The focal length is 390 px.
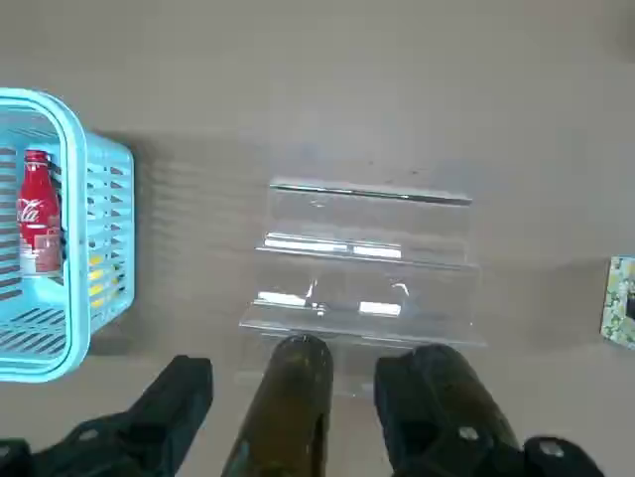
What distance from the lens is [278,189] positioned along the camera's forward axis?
568mm

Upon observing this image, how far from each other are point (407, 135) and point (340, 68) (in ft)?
0.440

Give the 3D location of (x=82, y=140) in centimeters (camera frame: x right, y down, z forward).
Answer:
(-25.6, -11.0, 40.9)

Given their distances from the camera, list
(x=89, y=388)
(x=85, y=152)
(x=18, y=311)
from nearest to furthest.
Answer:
(x=85, y=152), (x=18, y=311), (x=89, y=388)

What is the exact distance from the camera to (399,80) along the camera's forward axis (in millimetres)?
539

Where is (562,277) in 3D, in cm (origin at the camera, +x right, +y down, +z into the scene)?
(35.7, 5.2, 56.3)

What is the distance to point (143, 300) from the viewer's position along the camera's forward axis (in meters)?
0.602

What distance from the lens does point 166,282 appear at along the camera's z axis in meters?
0.596

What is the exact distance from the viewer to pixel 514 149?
54.3cm

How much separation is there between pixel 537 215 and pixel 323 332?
14.14 inches

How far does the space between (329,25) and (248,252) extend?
1.135ft

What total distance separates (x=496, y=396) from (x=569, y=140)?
1.292 ft

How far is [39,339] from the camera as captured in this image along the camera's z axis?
497 mm

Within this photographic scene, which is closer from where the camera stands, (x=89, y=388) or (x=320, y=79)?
(x=320, y=79)

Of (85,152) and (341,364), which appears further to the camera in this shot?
(341,364)

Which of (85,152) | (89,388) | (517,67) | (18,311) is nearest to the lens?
(85,152)

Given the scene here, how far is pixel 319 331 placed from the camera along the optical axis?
0.593m

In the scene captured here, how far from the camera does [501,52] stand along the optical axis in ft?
1.730

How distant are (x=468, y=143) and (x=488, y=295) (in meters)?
0.226

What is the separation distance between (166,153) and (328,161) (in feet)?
0.797

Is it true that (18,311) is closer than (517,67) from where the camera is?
No

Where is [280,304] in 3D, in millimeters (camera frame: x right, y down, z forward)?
(-62, 95, 590)

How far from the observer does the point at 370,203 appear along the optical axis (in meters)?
0.564
